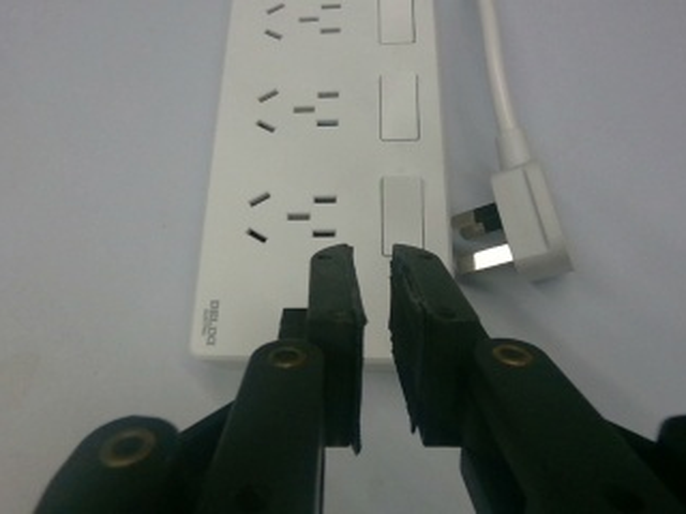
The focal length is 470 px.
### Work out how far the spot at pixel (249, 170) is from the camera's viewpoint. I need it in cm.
I'd estimate 17.4 cm.

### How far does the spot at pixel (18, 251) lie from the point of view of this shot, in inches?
Around 7.7 in.

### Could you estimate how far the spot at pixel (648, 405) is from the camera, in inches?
Looks like 6.1 in.

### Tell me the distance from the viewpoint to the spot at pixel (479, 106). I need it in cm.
Depth: 20.2 cm.

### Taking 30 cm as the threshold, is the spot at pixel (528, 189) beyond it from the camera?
no

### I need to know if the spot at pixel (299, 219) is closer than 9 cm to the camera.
no

